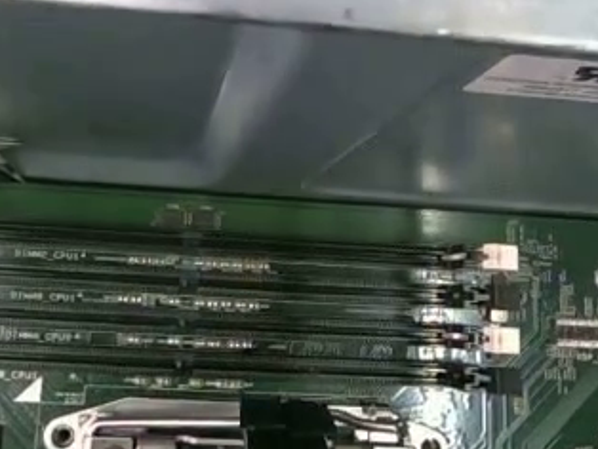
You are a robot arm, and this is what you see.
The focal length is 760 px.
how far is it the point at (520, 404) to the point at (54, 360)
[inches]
My estimate is 4.9 inches.

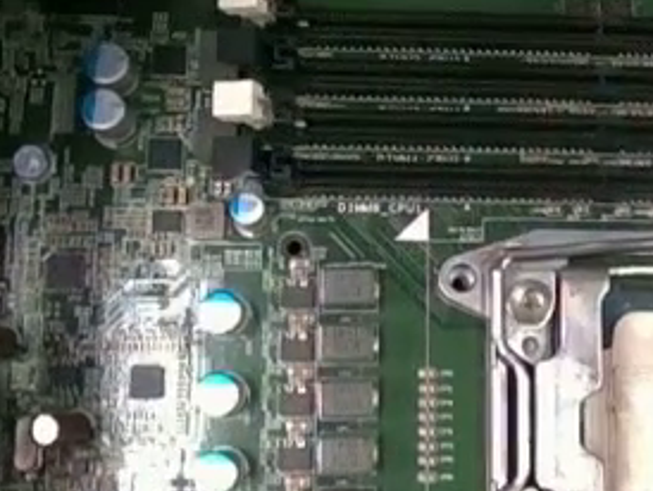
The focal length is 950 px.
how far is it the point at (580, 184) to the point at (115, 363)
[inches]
My estimate is 3.8 inches.

